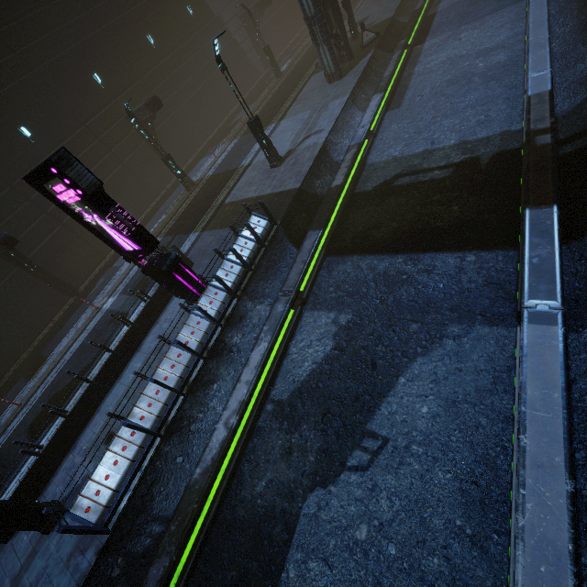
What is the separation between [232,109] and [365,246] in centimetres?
2558

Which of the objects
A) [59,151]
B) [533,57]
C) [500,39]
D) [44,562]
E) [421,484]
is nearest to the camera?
[421,484]

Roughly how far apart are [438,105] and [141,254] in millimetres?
14553

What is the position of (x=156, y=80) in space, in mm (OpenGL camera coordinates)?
(-10461, 16268, -22391)

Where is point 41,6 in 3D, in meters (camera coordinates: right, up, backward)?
(-14.61, 16.63, -17.03)

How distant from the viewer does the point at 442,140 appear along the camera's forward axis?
12016 mm

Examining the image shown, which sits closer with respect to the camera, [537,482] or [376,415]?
[537,482]

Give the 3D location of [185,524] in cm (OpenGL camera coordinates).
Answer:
(-253, -542, -689)

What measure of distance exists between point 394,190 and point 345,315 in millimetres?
5843

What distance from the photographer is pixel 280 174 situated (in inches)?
583

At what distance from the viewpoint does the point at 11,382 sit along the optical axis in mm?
15320

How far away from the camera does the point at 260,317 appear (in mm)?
10477

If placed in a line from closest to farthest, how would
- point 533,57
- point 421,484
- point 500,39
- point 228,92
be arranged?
1. point 421,484
2. point 533,57
3. point 500,39
4. point 228,92

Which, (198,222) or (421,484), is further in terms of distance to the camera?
(198,222)

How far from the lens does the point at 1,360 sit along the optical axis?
1628cm

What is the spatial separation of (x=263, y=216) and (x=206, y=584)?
36.4 ft

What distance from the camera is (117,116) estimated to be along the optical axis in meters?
20.3

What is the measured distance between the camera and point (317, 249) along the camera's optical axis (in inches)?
444

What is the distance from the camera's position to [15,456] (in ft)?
36.8

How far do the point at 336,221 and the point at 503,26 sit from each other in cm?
1468

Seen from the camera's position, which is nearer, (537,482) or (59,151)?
(537,482)

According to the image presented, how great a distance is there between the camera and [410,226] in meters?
10.1

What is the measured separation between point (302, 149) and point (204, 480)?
14879 millimetres
